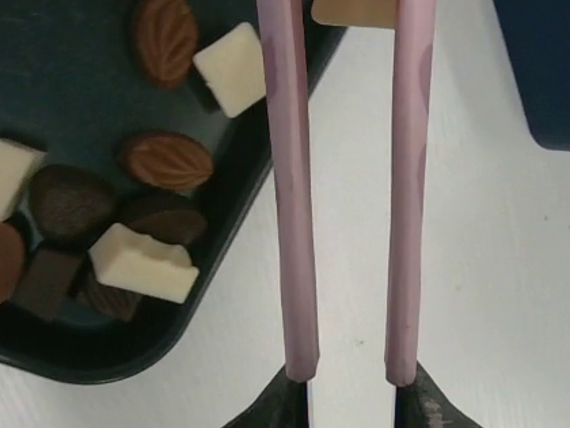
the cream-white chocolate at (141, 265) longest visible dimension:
38 mm.
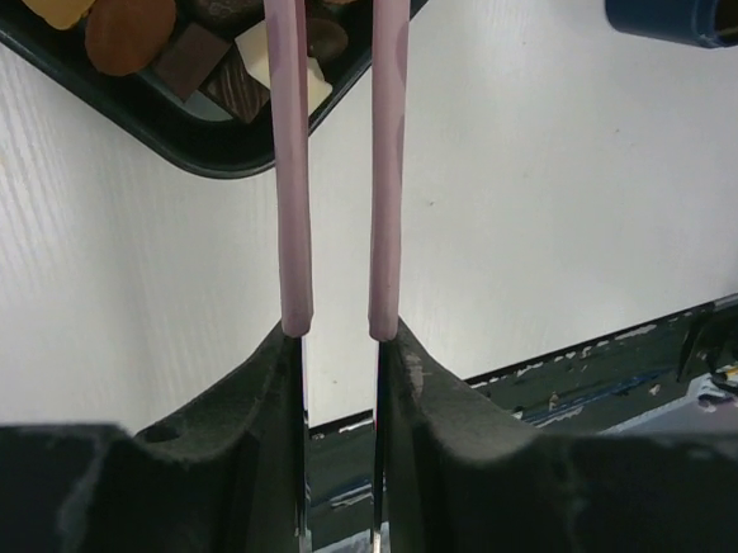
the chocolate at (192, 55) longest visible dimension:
24 mm.
